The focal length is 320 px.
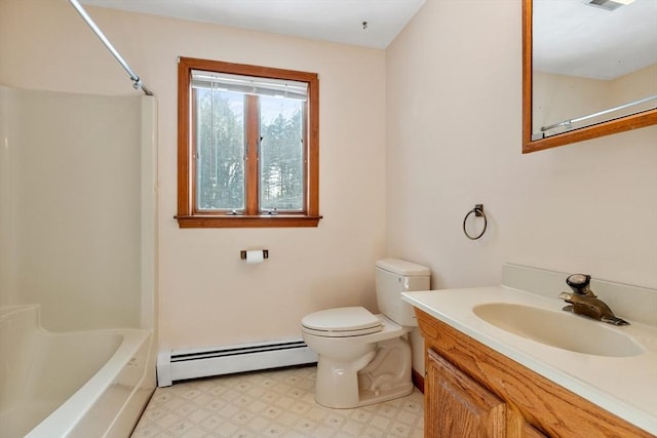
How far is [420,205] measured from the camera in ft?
6.43

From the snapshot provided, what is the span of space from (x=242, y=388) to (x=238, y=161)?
1.47m

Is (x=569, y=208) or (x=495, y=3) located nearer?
(x=569, y=208)

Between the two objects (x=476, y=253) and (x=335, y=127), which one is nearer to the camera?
(x=476, y=253)

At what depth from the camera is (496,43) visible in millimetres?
1363

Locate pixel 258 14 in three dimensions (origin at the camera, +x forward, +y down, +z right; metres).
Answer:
(2.02, -1.29, -0.44)

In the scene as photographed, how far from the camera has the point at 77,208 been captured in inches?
74.0

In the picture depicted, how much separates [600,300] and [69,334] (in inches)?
95.7

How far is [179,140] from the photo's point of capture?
2.06m

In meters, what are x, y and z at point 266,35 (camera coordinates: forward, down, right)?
(2.21, -1.27, -0.43)

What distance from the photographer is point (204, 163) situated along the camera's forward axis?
7.11 ft

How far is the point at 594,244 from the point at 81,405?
71.2 inches

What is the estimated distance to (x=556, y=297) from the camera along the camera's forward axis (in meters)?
1.07

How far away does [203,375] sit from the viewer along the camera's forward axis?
2.02 metres

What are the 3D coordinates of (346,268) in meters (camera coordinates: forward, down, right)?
(2.37, 0.37, 0.13)

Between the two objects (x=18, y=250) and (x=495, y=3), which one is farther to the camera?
(x=18, y=250)

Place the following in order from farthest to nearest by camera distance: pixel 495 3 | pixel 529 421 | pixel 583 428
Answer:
pixel 495 3 > pixel 529 421 > pixel 583 428

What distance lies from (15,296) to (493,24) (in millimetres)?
2765

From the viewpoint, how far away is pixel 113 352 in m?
1.77

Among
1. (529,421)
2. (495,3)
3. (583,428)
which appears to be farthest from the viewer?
(495,3)

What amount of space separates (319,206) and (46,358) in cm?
178

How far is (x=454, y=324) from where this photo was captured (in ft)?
2.87

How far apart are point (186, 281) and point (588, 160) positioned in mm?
2138
